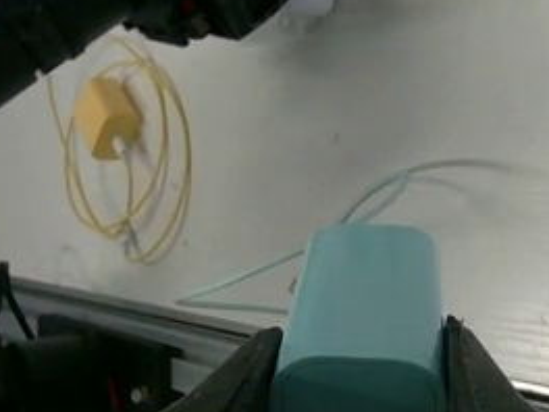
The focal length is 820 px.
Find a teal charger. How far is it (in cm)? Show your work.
Pixel: (358, 379)
Edge pixels: (273, 389), (443, 389)
Size in pixels = 443 − 273 = 170 px
Physical size ≈ 2.5 cm
Distance = focal length × physical size ÷ size in pixels = 820 × 2.5 ÷ 170 = 12.1 cm
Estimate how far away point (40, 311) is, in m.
0.703
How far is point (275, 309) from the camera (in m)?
0.476
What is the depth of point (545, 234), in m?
0.344
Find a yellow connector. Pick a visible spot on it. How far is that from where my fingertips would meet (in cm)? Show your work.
Where the fingertips would meet: at (361, 347), depth ≈ 14.9 cm
Yellow connector: at (109, 119), depth ≈ 56.3 cm
Forward = object depth − fingertip depth = 56.3 − 14.9 = 41.4 cm
Right of the fingertips ≈ -19.0 cm
Down from the fingertips ≈ -10.6 cm
Distance = √(forward² + right² + down²) = √(41.4² + (-19.0)² + (-10.6)²) = 46.8 cm
